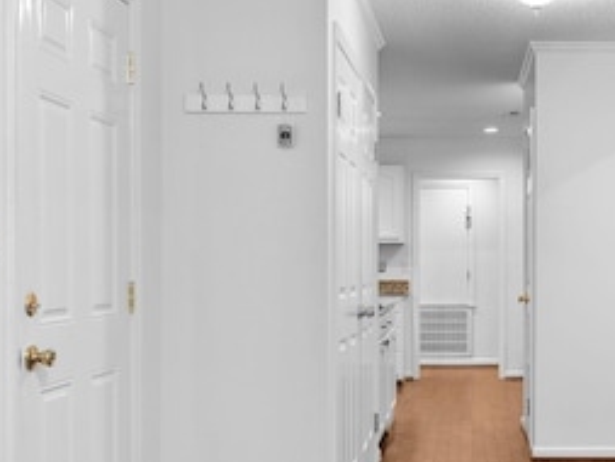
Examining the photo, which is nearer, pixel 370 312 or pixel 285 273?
pixel 285 273

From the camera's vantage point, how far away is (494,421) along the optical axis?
7.20 metres

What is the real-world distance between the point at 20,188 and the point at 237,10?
146 cm

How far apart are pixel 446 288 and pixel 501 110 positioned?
11.1 ft

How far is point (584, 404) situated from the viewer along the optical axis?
5.56 metres

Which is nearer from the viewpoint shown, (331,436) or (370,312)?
(331,436)

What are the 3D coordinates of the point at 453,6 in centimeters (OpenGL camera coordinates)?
(77, 117, -503)

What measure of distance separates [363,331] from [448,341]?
6.45 m

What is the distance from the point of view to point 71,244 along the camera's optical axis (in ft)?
10.0

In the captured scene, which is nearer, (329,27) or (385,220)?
(329,27)

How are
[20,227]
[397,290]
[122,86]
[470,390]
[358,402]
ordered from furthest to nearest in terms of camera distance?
[397,290], [470,390], [358,402], [122,86], [20,227]

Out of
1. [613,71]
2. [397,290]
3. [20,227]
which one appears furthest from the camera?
[397,290]

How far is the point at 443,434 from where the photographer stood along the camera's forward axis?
22.1 feet

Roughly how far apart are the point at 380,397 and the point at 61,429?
342 centimetres

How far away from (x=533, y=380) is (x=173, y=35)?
10.1 ft

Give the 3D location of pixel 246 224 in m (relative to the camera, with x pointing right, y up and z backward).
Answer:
(-0.22, 0.02, -3.82)

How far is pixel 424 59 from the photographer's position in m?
6.32

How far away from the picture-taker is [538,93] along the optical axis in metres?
5.68

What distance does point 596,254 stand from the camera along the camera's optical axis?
557 cm

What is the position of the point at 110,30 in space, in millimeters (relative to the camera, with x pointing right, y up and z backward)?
(-638, 663, -3417)

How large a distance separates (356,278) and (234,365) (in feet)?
3.46

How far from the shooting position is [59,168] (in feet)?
9.81

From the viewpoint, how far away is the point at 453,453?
19.6 feet
